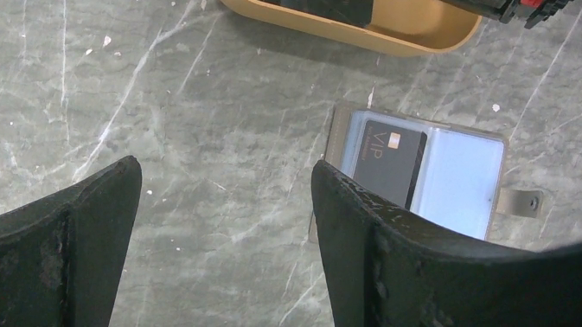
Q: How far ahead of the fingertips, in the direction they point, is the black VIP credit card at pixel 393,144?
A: 8.0 centimeters
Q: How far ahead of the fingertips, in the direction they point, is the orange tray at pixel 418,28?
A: 15.2 centimeters
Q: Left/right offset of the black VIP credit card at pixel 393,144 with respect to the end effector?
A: right 11.8 centimeters
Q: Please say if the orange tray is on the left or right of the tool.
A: right
